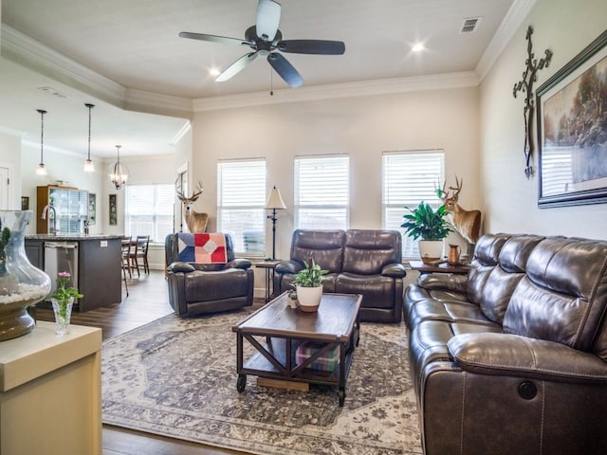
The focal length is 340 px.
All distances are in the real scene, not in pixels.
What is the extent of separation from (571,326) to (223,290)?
11.4ft

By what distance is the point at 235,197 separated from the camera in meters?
5.52

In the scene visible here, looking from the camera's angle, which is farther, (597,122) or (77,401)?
(597,122)

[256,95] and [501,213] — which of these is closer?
[501,213]

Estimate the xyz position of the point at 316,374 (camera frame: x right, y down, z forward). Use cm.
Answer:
(8, 97, 224)

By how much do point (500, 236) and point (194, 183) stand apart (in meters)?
4.59

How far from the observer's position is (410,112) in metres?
4.75

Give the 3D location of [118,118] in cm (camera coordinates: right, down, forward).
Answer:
(-308, -180, 563)

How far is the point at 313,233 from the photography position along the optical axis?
15.6 feet

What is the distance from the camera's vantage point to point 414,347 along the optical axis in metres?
1.88

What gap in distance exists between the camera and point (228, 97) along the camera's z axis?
5.36 meters

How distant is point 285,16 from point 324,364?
311cm

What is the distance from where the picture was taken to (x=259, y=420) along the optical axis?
6.43 feet

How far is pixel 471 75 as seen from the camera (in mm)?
4512

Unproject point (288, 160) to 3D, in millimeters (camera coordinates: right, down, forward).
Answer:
(-225, -1025, 5207)

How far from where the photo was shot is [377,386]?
237cm

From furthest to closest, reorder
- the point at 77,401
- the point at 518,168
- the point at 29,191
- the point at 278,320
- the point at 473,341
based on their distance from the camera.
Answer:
the point at 29,191 → the point at 518,168 → the point at 278,320 → the point at 473,341 → the point at 77,401

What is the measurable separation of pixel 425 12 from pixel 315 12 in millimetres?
1040

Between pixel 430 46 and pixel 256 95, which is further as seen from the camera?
pixel 256 95

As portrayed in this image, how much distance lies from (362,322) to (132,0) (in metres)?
3.92

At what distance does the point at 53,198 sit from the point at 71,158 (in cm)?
127

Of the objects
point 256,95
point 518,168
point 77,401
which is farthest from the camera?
point 256,95

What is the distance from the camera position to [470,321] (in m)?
2.28
